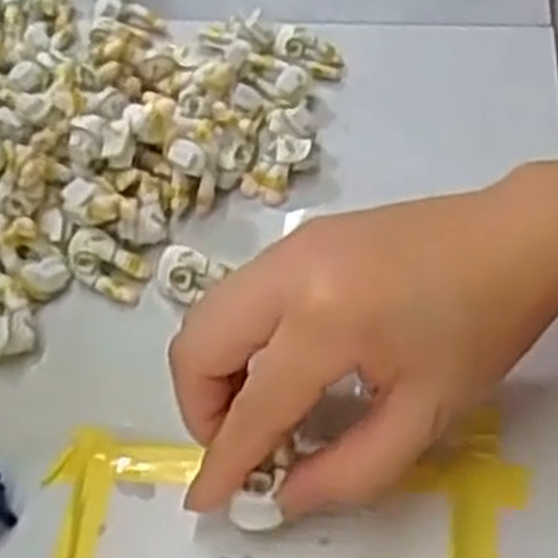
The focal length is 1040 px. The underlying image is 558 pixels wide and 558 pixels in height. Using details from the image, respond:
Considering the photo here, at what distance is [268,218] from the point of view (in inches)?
16.31

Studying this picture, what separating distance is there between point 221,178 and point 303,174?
3.3 centimetres

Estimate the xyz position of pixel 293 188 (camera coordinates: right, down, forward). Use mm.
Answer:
(6, -37, 422)

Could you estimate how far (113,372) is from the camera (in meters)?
0.379

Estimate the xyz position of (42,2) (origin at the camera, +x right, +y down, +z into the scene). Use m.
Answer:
(-0.110, -0.129, 0.493)

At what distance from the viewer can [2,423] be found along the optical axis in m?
0.367

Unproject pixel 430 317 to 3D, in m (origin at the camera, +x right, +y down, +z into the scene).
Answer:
(0.041, 0.011, 0.283)

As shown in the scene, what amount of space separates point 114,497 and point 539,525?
13.4 cm

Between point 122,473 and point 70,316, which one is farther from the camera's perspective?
point 70,316

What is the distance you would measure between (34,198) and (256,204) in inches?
3.30

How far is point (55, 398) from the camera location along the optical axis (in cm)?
37.3

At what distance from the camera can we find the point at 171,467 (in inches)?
13.49

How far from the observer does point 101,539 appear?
1.088 feet

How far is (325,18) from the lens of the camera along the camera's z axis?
495 millimetres

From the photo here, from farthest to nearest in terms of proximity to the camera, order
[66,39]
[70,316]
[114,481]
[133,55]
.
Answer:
[66,39] → [133,55] → [70,316] → [114,481]

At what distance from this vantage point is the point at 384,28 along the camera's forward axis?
0.487 meters

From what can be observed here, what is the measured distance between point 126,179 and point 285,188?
0.062 m

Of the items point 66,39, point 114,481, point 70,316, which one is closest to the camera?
point 114,481

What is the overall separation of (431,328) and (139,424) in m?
0.121

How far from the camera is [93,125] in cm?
40.9

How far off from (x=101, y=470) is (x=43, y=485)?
2.0cm

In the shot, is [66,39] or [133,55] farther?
[66,39]
